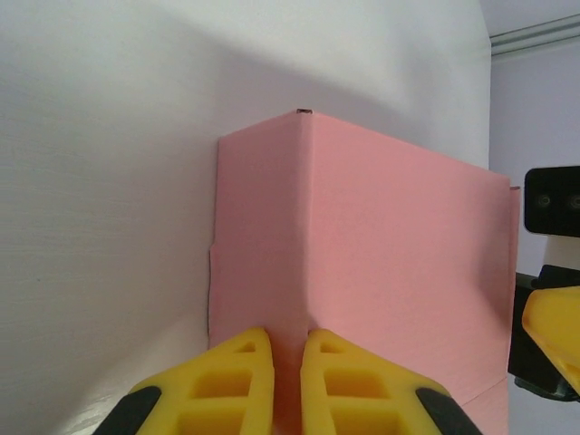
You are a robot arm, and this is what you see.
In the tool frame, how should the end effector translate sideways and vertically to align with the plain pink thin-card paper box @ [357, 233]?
right 1.9 centimeters; up 2.1 centimeters
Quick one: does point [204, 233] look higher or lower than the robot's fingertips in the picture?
higher
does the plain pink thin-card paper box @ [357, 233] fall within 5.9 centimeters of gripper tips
yes
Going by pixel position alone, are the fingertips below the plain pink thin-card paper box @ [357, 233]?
yes
